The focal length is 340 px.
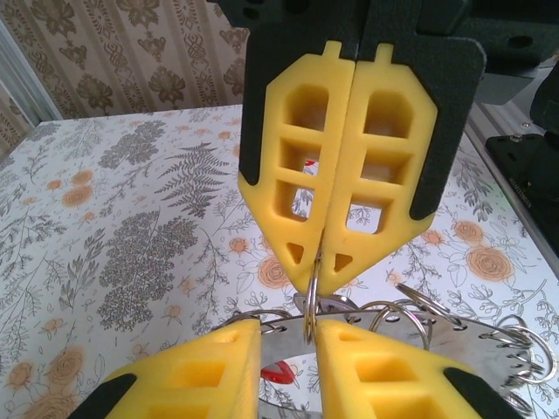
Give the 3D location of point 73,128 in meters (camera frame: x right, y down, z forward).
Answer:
(-0.366, -0.143, 0.592)

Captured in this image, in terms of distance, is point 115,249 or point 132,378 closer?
point 132,378

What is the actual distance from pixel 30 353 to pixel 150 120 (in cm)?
39.6

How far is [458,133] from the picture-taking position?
7.5 centimetres

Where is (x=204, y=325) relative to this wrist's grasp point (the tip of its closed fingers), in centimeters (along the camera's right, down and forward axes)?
(-7.2, 7.0, 21.4)

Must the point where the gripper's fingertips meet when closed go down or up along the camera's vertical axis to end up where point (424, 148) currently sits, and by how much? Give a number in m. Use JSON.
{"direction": "up", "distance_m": 0.048}

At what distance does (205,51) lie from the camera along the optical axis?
578 mm

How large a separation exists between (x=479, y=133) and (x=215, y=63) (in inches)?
17.19

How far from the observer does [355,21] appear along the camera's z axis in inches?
2.96

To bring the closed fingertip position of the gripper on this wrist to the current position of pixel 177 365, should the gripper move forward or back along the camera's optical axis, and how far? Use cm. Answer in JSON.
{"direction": "back", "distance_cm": 2.5}

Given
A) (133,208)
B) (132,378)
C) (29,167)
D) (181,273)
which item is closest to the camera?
(132,378)

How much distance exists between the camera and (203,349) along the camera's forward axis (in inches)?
2.89

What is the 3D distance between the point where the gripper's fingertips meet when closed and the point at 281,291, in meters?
0.234

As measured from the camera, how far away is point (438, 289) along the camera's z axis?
0.308 meters

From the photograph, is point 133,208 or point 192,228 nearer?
point 192,228

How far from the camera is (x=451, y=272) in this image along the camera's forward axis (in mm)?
319

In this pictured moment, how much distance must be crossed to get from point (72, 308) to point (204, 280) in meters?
0.133

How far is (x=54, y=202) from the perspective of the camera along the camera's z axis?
1.487ft

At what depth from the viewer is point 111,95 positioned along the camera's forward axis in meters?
0.644

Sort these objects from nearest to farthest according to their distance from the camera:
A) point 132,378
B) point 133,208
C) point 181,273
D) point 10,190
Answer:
1. point 132,378
2. point 181,273
3. point 133,208
4. point 10,190

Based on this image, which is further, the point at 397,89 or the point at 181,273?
the point at 181,273

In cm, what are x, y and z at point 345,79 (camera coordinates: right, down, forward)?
(1.4, -3.0, 7.8)

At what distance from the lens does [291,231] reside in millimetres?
94

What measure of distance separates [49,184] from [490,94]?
0.548 meters

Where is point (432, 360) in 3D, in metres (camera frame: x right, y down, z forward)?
(0.030, 0.030, 0.067)

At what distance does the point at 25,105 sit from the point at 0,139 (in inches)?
3.40

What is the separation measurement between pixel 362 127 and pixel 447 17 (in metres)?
0.027
